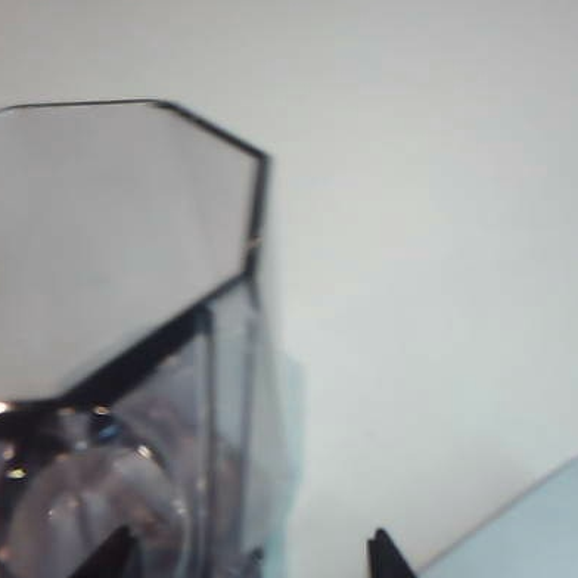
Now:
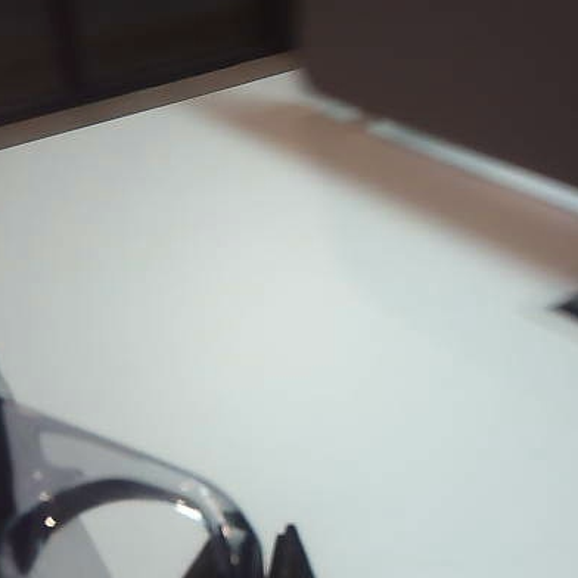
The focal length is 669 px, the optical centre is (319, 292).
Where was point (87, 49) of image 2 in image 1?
out of view
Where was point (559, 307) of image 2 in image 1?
out of view
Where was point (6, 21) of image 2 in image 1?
out of view
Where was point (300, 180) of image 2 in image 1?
out of view
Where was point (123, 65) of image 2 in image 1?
out of view
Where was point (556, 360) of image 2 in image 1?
out of view
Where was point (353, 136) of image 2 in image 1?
out of view
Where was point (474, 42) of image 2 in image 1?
out of view
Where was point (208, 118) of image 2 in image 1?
out of view
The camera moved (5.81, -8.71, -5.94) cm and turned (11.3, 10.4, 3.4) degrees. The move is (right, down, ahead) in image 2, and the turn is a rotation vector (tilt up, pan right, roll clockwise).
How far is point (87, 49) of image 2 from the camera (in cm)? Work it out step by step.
In image 1: out of view, so can't triangulate
Estimated depth ≈ 218.1 cm
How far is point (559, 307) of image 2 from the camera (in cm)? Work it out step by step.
In image 1: out of view, so can't triangulate
Estimated depth ≈ 47.2 cm
